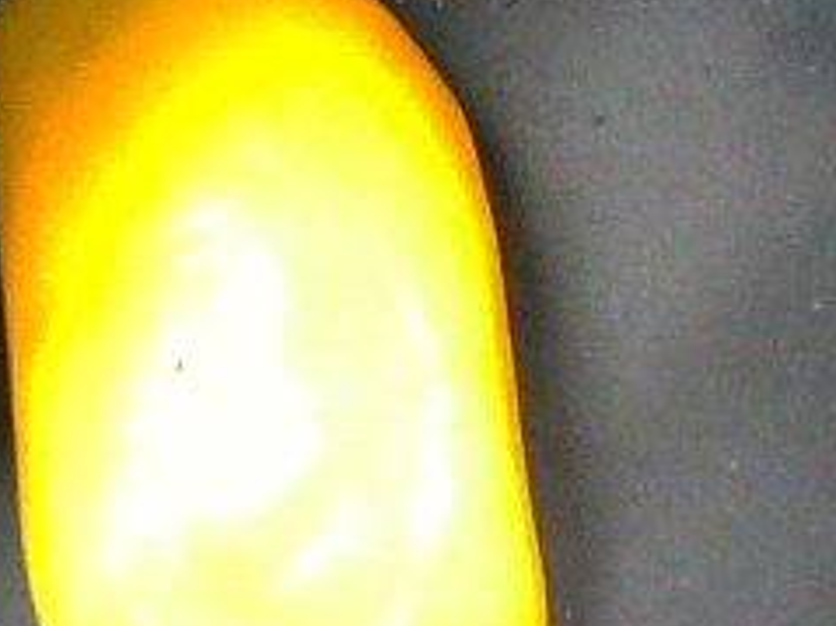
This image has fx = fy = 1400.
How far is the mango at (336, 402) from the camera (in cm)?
15.2
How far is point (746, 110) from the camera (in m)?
0.180
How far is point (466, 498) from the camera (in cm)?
14.4
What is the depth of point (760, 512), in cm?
18.3
